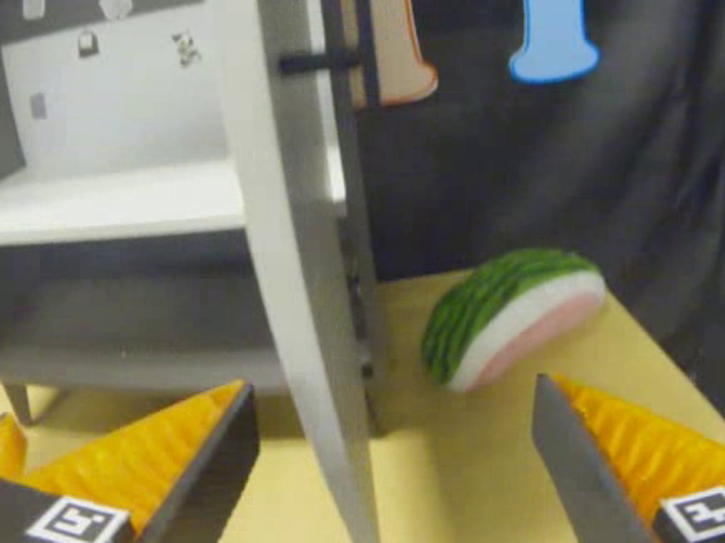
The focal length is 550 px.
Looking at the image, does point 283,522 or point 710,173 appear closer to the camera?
point 283,522

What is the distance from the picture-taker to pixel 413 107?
29.09 inches

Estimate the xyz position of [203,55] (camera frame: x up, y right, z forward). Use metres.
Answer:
(0.330, -0.226, 0.654)

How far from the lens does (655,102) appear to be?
0.723 m

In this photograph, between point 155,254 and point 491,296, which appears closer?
point 491,296

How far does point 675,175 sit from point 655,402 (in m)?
0.480

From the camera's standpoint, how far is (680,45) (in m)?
0.665

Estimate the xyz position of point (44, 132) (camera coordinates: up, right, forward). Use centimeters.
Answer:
(21.8, -49.9, 68.9)

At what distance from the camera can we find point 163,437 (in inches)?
4.84

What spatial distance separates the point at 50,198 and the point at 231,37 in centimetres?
50.1

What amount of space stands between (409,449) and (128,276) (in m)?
0.513

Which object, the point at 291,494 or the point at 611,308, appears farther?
the point at 611,308

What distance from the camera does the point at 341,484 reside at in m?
0.258

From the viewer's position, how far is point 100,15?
0.606 meters

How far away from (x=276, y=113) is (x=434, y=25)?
0.619 metres

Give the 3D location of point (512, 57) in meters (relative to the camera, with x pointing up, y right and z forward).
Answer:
(0.353, 0.224, 0.701)

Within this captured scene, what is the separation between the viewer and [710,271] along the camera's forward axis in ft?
3.007

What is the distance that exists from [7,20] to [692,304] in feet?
4.553

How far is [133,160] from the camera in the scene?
2.387 ft

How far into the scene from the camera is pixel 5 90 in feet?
2.075

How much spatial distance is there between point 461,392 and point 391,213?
0.342m
